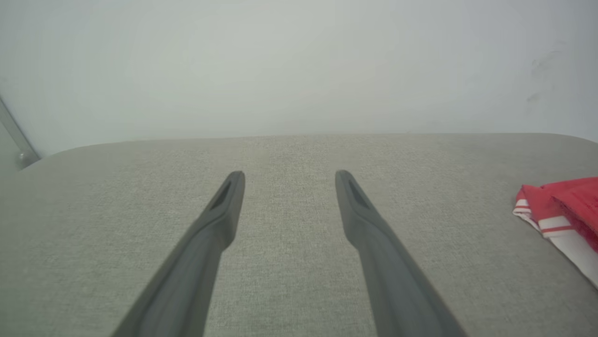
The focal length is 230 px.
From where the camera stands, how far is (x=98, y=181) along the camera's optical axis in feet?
0.969

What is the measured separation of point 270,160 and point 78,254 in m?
0.227

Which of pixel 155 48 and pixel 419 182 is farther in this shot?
pixel 155 48

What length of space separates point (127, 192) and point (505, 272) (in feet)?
1.301

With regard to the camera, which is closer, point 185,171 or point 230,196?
point 230,196

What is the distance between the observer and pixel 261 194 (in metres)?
0.269

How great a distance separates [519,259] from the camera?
0.198m

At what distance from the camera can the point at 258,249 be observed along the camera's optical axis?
208 millimetres

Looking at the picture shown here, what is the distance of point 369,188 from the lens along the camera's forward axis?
277 millimetres

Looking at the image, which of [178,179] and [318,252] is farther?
[178,179]

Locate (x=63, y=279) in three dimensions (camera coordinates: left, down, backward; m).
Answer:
(0.197, 0.093, -0.183)

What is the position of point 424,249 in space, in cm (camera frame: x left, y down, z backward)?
(-11.3, 7.3, -20.7)

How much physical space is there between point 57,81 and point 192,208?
0.595m

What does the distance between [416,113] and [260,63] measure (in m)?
0.424

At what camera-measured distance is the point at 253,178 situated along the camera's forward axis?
0.968ft

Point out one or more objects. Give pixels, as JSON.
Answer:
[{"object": "garment", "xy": [562, 206]}]

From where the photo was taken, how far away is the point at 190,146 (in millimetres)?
380

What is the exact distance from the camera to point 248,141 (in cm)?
39.6
